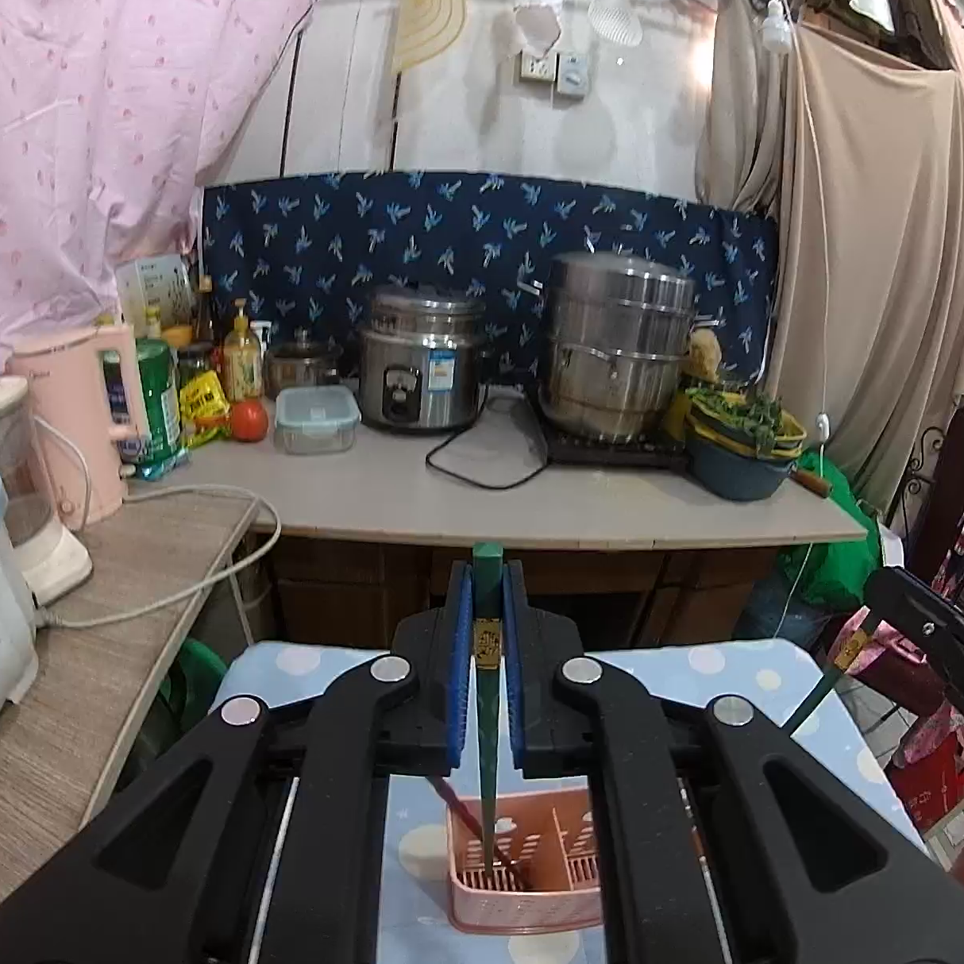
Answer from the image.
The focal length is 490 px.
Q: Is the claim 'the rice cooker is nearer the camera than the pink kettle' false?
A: yes
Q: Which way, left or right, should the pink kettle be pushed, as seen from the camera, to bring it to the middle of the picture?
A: right
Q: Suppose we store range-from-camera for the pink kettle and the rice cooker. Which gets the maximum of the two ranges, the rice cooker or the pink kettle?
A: the rice cooker
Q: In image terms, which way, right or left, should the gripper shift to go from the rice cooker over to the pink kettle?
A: left
